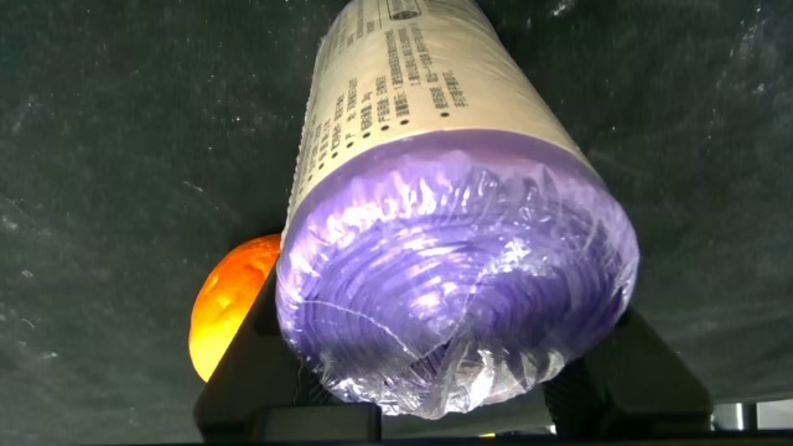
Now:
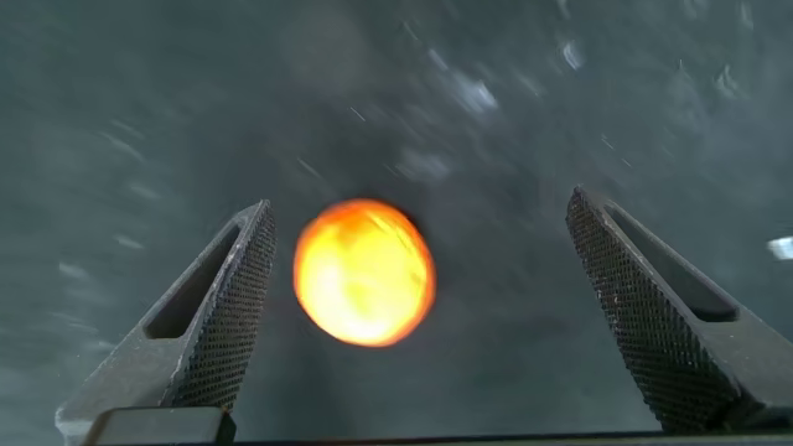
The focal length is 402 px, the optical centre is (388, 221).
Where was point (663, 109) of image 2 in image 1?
[715, 81]
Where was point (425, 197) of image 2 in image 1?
hidden
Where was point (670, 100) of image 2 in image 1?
[730, 67]
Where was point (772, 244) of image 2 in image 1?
out of view
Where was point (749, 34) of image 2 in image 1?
out of view
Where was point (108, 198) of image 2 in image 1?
out of view
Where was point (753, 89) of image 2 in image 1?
out of view
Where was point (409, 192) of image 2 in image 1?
hidden
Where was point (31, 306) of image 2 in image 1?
out of view
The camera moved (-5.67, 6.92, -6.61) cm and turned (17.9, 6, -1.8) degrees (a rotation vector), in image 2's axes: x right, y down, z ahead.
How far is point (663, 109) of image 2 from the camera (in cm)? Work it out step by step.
Match in image 1: (715, 81)
Lens distortion: small
Corrected for the turn = (715, 81) rotated by (-17.9, -6, 1.8) degrees = (638, 225)
Disparity in y = 225 - 109 = 116 px
Pixels from centre = 225 - 221 = 4 px
Depth = (focal length * move down - pixels from centre * move ahead) / disparity = (402 * 6.92 - 4 * (-6.61)) / 116 = (2781.84 - (-26.44)) / 116 = 2808.28 / 116 = 24.2 cm
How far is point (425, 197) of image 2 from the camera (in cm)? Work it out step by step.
Match in image 1: hidden, so can't triangulate
Depth by eye: about 24.2 cm
